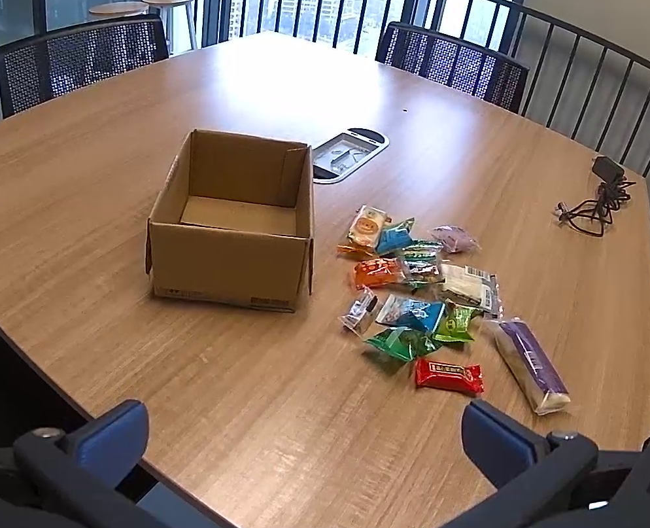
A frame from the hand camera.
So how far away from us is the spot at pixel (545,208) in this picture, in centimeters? Around 80 centimeters.
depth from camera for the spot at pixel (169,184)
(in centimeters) About 49 centimeters.
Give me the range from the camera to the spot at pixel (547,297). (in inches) Its depth is about 24 inches.
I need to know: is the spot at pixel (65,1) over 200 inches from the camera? no
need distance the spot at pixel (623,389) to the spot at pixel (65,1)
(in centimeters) I get 260 centimeters.
